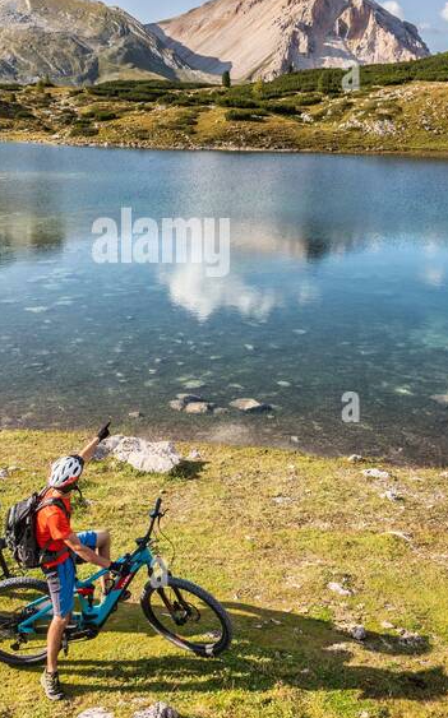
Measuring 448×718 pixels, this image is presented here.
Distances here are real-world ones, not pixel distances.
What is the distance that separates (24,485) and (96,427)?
565 centimetres

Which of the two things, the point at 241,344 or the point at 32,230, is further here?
the point at 32,230

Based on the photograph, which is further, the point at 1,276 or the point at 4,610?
the point at 1,276

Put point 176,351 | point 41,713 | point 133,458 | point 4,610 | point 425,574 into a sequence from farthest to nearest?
1. point 176,351
2. point 133,458
3. point 425,574
4. point 4,610
5. point 41,713

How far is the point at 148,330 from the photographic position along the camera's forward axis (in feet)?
106

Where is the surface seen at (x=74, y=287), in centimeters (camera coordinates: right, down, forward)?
(-922, -449, 3928)

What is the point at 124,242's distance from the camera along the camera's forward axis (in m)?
53.4

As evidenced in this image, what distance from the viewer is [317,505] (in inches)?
694

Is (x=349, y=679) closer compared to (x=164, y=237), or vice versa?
(x=349, y=679)

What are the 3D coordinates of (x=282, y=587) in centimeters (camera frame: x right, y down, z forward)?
(105, 437, 1357)

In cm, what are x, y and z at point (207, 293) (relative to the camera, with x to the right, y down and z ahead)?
(-118, -404, 3916)

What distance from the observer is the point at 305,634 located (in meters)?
12.0

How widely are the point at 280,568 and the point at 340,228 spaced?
5158 centimetres

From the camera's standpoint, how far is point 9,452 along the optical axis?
64.7 ft

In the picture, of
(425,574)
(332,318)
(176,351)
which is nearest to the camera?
(425,574)

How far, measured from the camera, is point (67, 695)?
10.2 meters

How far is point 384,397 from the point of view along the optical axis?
26766 mm

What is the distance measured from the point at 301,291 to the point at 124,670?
32.0 metres

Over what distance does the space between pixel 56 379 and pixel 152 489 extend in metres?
10.2

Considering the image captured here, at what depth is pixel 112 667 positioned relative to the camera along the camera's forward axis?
11.0m

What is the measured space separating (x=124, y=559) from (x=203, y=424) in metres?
12.2

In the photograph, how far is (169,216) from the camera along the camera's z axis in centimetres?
6722

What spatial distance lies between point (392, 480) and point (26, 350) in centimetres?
1725
